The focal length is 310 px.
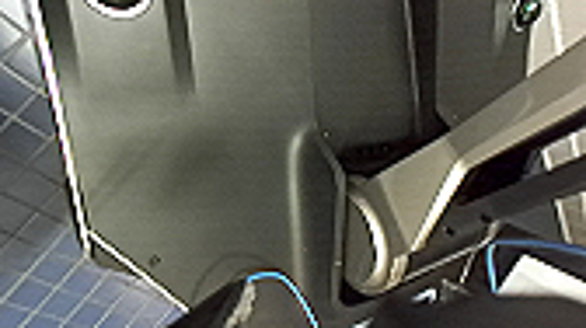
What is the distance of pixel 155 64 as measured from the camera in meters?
0.255

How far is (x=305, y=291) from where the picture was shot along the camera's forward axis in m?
0.355

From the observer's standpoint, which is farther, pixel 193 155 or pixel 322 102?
pixel 322 102

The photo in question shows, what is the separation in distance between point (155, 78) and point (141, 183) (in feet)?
0.287

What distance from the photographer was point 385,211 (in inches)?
11.38

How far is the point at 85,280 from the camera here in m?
0.547

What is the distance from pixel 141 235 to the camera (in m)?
0.264

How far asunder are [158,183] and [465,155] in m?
0.245

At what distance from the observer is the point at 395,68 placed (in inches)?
16.34

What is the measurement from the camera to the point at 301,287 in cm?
35.2

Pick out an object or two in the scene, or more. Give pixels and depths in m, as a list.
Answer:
- jointed bar (458,176): 0.237 m

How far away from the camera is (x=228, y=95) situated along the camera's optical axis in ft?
0.933

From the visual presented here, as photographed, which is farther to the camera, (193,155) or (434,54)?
(434,54)

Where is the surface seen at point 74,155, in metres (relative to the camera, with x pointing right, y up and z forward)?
(-0.165, 0.013, 0.240)

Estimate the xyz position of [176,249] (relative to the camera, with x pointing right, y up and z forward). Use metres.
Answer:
(-0.101, -0.069, 0.280)

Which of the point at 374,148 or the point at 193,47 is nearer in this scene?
the point at 193,47

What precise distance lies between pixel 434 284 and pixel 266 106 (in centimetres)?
37.9

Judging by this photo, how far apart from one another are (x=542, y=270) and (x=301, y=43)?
966 millimetres
